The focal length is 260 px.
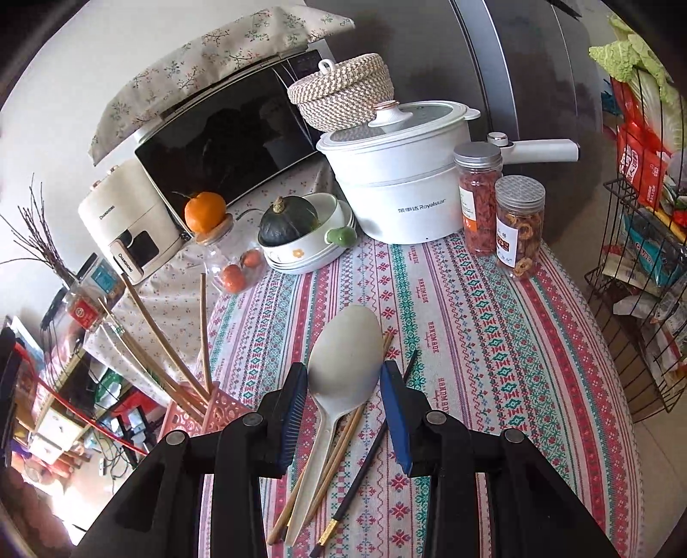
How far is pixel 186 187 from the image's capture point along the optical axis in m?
0.439

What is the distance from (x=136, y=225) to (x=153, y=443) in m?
0.714

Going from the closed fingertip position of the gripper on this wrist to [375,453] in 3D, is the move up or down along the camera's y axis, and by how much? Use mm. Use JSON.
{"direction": "down", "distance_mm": 107}

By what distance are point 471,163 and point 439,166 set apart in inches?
1.86

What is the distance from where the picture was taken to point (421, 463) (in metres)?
0.065

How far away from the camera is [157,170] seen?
0.384 m

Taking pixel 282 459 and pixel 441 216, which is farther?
pixel 441 216

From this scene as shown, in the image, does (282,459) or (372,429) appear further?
(372,429)

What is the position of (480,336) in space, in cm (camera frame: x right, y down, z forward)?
(14.7, 3.7, 25.9)

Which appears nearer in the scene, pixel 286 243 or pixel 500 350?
pixel 500 350

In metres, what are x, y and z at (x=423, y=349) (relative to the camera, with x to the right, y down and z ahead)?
(0.085, 0.052, 0.277)

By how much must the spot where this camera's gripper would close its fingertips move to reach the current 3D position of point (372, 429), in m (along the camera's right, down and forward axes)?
(0.025, 0.090, 0.111)

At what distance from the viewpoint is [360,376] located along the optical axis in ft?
0.386

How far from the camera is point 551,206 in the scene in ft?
1.686

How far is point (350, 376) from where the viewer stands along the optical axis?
0.116 meters

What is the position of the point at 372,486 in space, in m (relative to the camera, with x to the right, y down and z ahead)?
(0.025, 0.170, 0.200)

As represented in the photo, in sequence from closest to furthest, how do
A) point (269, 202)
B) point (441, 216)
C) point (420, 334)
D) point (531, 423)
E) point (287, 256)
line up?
1. point (531, 423)
2. point (420, 334)
3. point (441, 216)
4. point (287, 256)
5. point (269, 202)

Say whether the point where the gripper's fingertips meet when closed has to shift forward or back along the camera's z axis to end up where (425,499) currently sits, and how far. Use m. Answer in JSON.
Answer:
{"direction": "forward", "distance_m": 0.046}

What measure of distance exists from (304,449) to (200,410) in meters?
0.121

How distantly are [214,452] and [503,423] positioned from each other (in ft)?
0.763

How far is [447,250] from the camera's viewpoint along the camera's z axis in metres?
0.355

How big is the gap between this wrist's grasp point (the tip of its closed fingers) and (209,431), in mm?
159

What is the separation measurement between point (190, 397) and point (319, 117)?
0.418m

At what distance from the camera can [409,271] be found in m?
0.357

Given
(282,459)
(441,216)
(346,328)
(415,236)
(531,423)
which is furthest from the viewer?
(415,236)

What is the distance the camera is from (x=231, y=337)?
0.404 metres

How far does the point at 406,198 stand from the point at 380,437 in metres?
0.277
